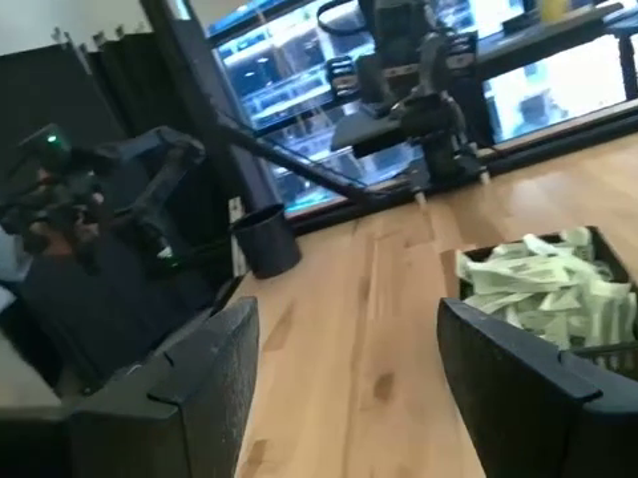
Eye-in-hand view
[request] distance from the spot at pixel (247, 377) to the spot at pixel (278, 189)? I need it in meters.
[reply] Somewhere around 0.818 meters.
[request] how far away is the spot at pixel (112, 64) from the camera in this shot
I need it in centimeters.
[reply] The depth is 252.3 centimeters.
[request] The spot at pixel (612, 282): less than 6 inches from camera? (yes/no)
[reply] no
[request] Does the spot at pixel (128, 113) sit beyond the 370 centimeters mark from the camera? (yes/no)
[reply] no
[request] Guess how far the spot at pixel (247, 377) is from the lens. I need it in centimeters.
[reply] Somewhere near 9.2 centimeters.
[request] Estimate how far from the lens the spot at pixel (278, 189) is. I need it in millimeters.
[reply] I'd say 897 millimeters.
